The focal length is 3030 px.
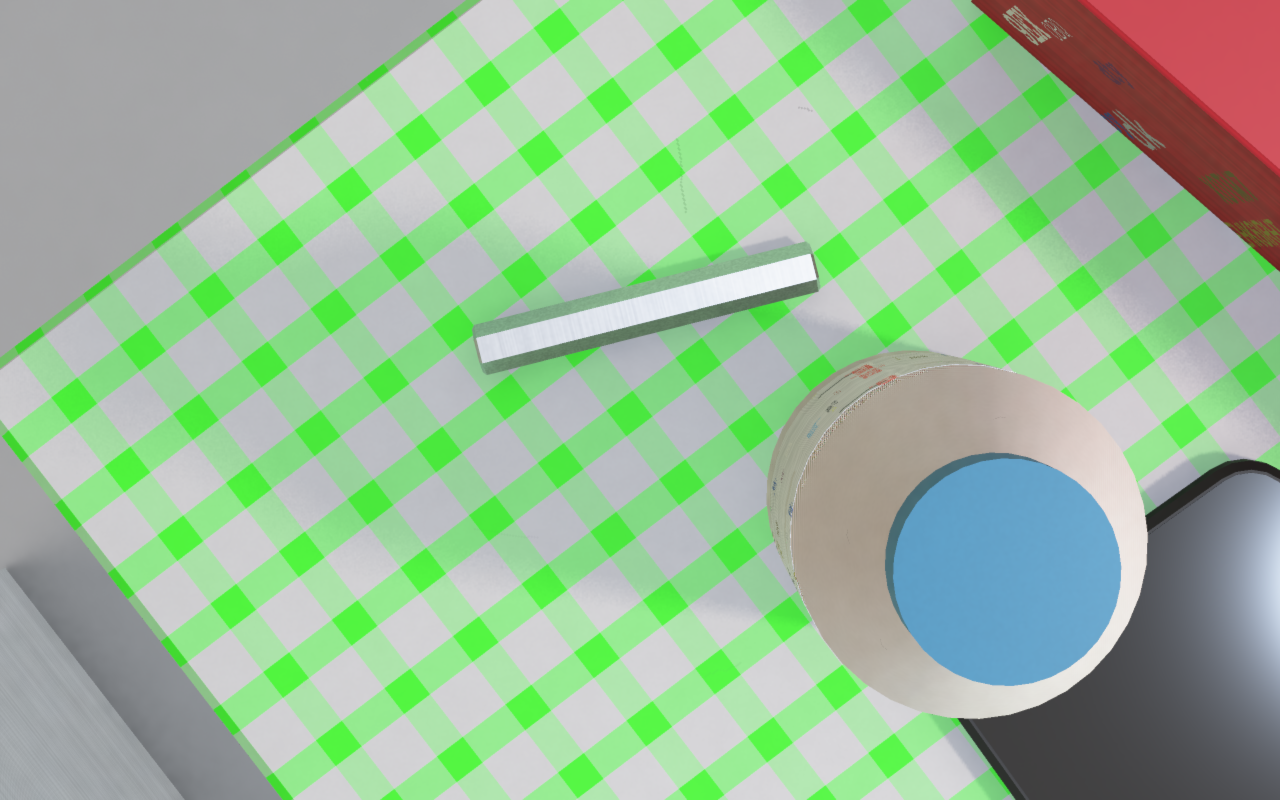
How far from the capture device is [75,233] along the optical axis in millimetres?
1370

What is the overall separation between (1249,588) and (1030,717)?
0.044 meters

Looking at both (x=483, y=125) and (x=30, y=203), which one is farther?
(x=30, y=203)

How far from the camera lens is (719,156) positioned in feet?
1.750

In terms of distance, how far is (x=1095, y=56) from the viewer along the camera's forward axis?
19.11 inches

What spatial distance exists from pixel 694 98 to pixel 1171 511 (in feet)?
0.362

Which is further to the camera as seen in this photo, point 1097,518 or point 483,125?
point 483,125

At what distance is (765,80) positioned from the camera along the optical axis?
0.533 metres

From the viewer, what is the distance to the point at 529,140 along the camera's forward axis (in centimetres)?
53.3

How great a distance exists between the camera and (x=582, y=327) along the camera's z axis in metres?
0.527

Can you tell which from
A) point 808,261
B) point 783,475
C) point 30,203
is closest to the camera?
point 783,475

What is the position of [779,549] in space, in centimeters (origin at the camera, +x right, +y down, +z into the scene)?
(2.3, 2.5, 50.7)

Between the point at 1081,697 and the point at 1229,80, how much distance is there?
125mm

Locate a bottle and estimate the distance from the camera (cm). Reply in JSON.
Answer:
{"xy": [957, 531], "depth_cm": 39.8}

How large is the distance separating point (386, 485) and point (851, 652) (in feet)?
0.415

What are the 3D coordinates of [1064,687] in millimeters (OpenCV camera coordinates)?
(61, 42, 439)

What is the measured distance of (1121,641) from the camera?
1.735 ft

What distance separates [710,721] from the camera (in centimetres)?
53.8
